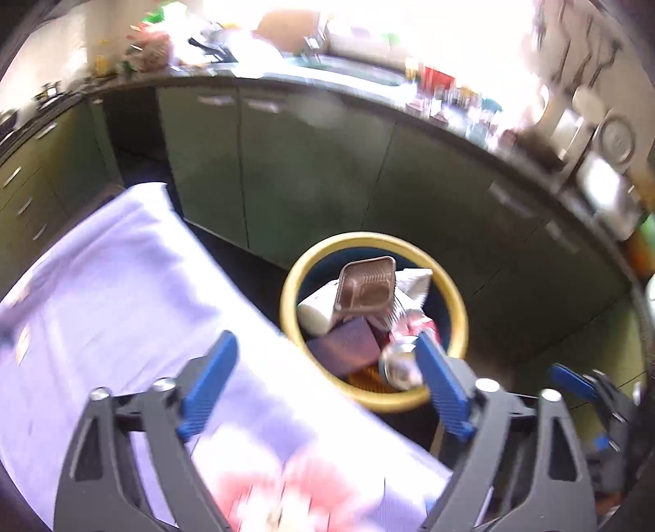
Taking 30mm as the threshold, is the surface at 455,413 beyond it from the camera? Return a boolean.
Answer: true
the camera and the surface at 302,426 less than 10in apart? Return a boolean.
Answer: true
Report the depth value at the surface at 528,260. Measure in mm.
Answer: 496mm
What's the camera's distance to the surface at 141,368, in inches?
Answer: 6.1in
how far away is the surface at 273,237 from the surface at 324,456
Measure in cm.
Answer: 81.4cm
